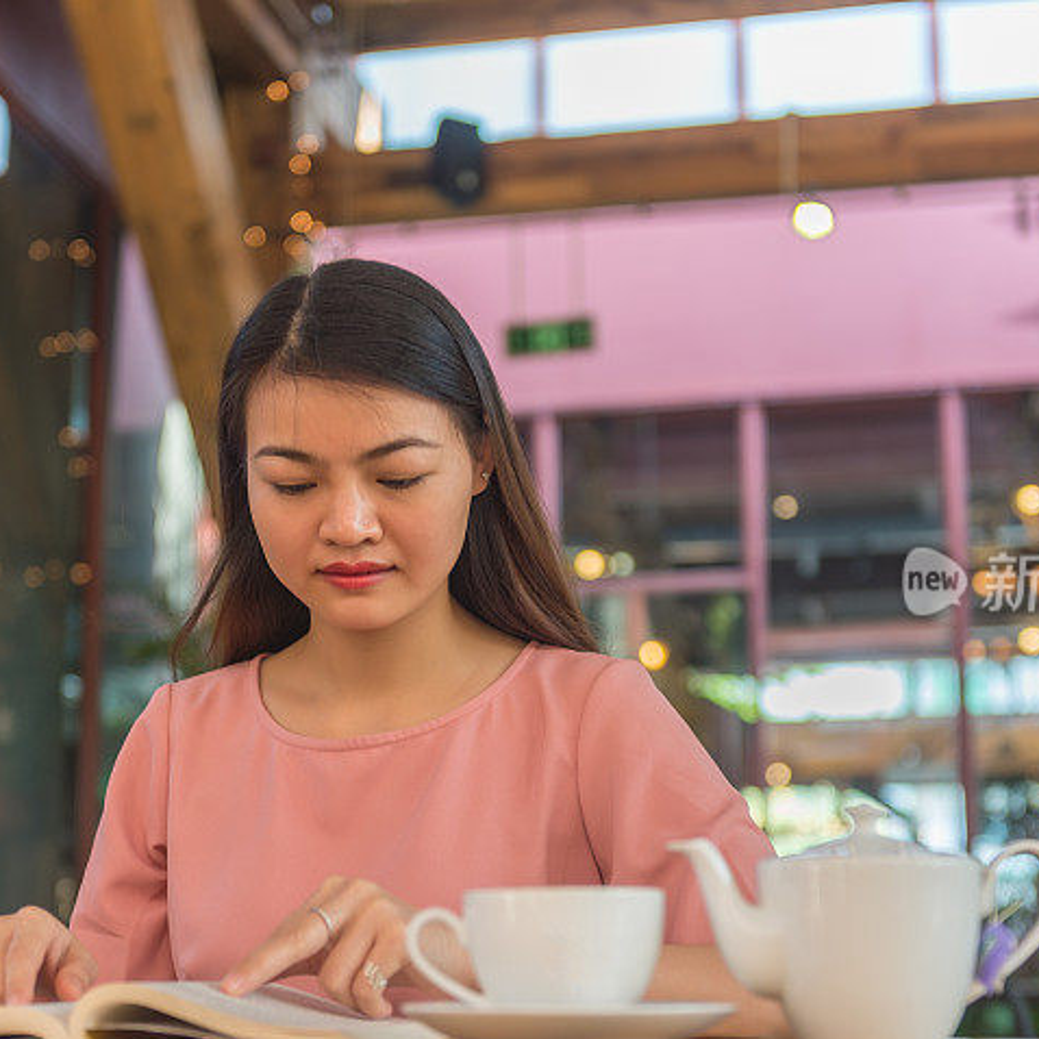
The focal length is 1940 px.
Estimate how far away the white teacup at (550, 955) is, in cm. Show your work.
Edge pixels: (406, 947), (661, 947)
Physical span ≈ 13.5 cm
Span in the image = 661 - 406 = 255 px
Depth = focal length × physical span / span in the image = 1940 × 13.5 / 255 = 102.7 cm
